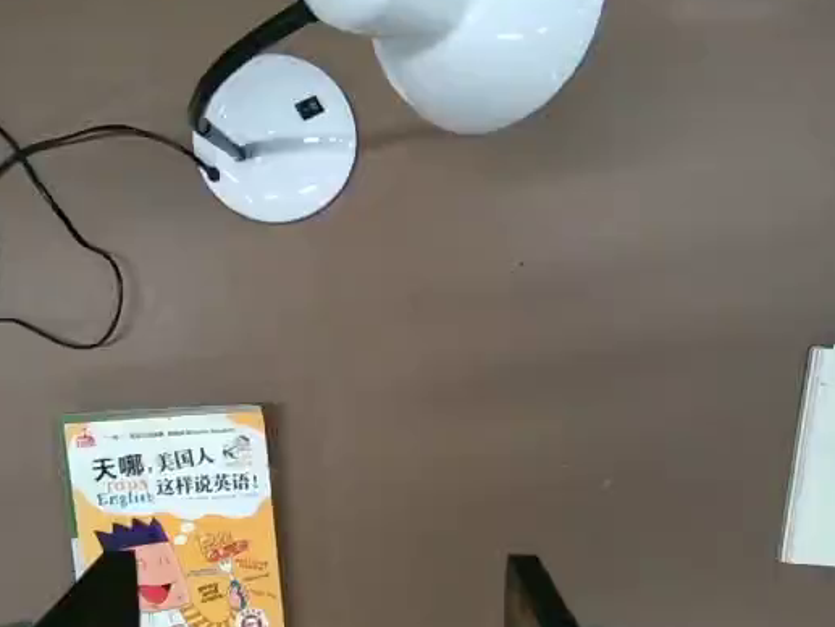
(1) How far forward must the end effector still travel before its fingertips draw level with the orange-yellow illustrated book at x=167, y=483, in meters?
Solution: 0.376
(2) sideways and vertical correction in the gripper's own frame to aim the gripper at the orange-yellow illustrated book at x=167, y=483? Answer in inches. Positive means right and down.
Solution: (-6.5, 4.2)
